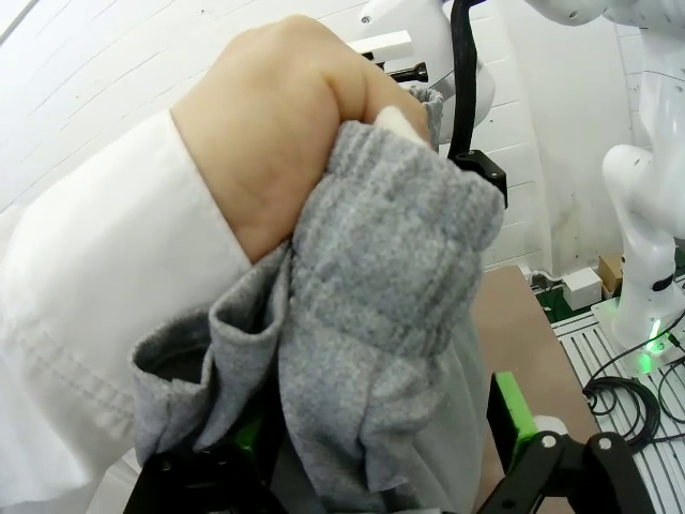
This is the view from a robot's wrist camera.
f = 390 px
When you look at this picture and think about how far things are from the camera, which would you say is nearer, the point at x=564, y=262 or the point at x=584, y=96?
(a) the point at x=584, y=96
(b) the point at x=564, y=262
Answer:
a
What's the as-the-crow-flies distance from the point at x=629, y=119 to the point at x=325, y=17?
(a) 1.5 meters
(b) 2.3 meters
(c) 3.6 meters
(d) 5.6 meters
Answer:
a
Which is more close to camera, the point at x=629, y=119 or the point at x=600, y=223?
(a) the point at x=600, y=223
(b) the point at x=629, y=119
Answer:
b
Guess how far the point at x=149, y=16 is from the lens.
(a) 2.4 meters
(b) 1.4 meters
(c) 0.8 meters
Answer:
b
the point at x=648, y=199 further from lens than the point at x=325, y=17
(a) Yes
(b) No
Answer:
b
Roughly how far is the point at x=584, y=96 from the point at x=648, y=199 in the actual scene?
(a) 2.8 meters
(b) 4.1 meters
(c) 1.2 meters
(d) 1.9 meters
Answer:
c
